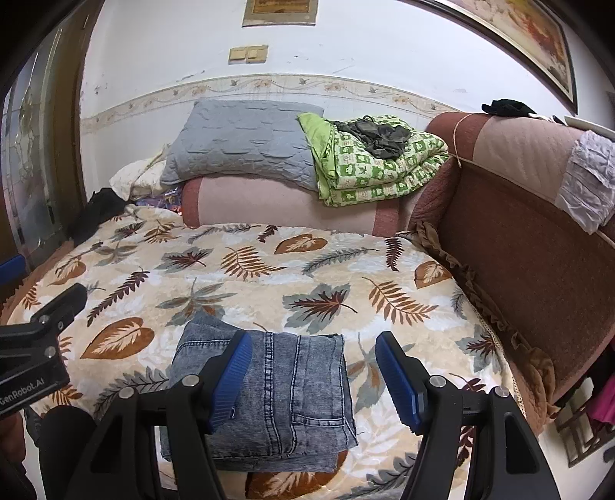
Which one's nearer, point (369, 298) or point (469, 176)? point (369, 298)
What's the camera depth reading for point (272, 126)? I need it in mm. Roughly is fine. Spell it out. seven hundred fourteen millimetres
Distance of point (277, 176) from the lens? I need it in mm. Roughly is fine. Spell it out. seven hundred thirty-seven millimetres
Estimate how far from the lens point (463, 437) is. I need it in mm. Roughly is fine. Spell it out. two hundred thirty-eight millimetres
Less than 600 millimetres from the camera: is that where point (479, 389) is? Answer yes or no. yes
